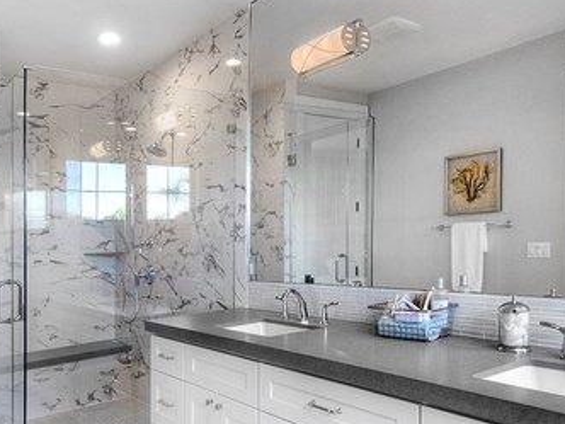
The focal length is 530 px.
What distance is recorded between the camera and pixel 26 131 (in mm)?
2869

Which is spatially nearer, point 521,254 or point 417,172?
point 521,254

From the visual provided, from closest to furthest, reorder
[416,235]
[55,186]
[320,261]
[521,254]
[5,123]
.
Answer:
[521,254] → [416,235] → [320,261] → [5,123] → [55,186]

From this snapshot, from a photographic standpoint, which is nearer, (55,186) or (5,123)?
(5,123)

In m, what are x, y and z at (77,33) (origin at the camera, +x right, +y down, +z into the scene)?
(-1.26, -1.10, 3.34)

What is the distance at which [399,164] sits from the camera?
7.04 ft

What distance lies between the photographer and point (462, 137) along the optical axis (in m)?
1.95

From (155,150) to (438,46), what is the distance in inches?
85.9

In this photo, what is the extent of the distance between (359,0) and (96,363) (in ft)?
9.92

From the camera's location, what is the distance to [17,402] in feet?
9.05

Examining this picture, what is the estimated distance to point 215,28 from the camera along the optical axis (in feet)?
10.6

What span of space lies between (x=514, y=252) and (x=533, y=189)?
0.22 m

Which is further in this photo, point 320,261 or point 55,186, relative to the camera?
point 55,186

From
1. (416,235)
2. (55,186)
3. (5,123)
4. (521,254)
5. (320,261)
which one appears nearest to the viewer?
(521,254)

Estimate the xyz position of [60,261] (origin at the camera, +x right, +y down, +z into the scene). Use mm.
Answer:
(-1566, 355, 3748)

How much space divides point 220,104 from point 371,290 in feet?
5.16

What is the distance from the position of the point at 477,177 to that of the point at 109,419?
2.81m

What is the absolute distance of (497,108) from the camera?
1.86 metres

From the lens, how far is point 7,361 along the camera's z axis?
2937 mm

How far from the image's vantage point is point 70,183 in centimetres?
369

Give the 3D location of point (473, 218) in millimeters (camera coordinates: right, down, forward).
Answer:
(688, 27, 1873)

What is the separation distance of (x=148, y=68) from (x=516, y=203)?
3.06 metres

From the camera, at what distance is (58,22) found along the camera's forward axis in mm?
3178
